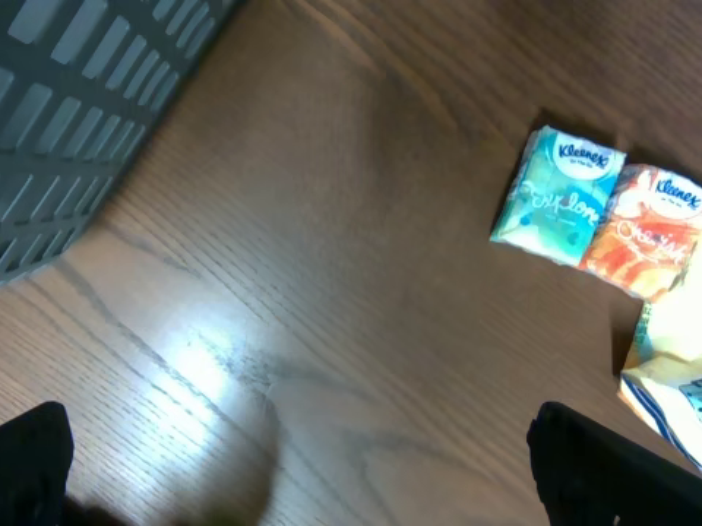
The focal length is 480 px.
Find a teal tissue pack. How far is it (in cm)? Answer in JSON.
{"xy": [571, 168], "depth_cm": 28.2}
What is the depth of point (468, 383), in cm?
32.8
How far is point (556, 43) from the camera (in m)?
0.303
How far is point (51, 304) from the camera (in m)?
0.341
